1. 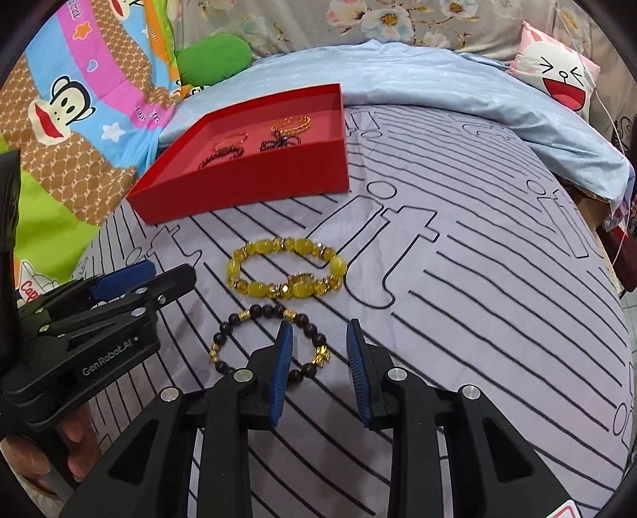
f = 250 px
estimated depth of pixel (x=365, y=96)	31 cm.
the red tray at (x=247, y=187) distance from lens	20 cm.
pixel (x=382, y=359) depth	9 cm.
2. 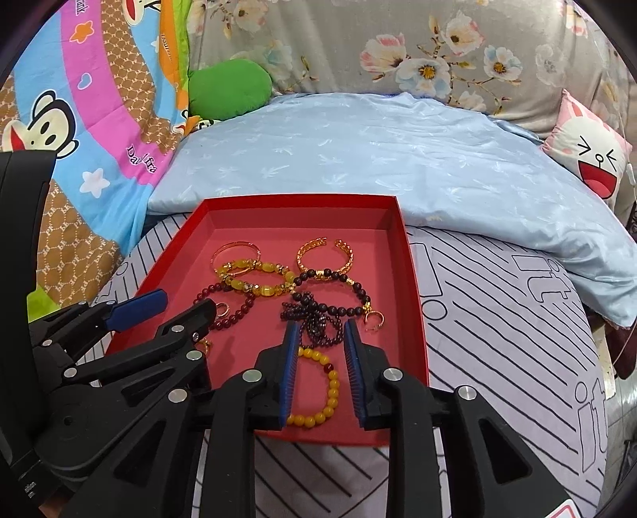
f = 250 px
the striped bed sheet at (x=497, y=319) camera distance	19 cm.
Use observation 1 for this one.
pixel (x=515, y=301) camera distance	12 cm.
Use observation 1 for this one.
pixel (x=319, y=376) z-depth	12 cm.
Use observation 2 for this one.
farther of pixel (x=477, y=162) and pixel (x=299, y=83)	Pixel (x=299, y=83).
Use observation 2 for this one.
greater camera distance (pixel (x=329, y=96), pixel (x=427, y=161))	Pixel (x=329, y=96).
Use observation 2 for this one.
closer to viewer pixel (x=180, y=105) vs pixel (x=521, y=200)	Pixel (x=521, y=200).
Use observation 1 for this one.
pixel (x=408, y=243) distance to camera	16 cm.
